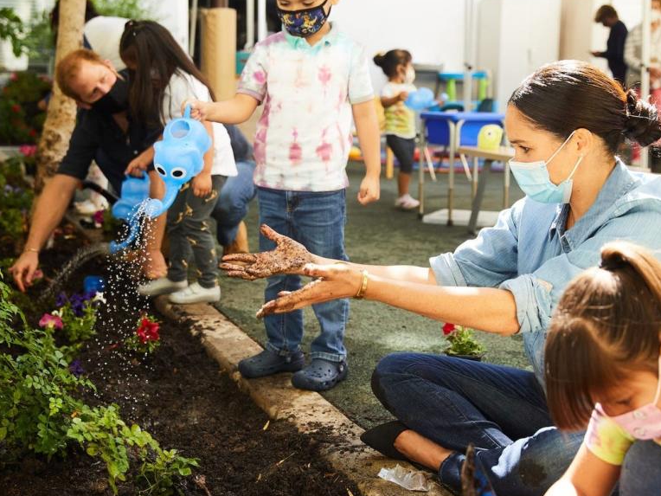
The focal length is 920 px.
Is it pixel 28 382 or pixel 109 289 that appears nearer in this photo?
pixel 28 382

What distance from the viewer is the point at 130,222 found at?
12.8ft

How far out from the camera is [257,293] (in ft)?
15.3

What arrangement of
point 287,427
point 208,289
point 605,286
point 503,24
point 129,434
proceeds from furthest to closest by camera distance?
1. point 503,24
2. point 208,289
3. point 287,427
4. point 129,434
5. point 605,286

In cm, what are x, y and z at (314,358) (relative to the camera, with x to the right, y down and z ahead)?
(-6, 41, 339)

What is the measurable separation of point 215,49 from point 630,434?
4973 mm

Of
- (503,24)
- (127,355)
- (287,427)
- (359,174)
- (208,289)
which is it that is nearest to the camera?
(287,427)

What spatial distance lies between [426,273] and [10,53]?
34.6 ft

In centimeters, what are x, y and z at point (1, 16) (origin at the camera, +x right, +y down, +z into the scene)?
(-251, -176, 703)

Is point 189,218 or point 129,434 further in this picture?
point 189,218

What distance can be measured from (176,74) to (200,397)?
1.55 m

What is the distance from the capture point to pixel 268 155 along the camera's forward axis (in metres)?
3.43

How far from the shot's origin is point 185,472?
2.37 meters

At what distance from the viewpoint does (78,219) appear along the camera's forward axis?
6.04m

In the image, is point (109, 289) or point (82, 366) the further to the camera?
point (109, 289)

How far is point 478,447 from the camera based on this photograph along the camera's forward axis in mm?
2493

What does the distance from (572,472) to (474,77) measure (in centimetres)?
1241

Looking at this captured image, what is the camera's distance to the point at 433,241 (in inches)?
251

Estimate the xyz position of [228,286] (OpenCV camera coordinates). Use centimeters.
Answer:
(-53, 20, 483)

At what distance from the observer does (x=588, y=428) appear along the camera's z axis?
1746mm

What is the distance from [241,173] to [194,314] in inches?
39.4

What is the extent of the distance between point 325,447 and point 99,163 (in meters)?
2.53

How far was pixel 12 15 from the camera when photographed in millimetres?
7487
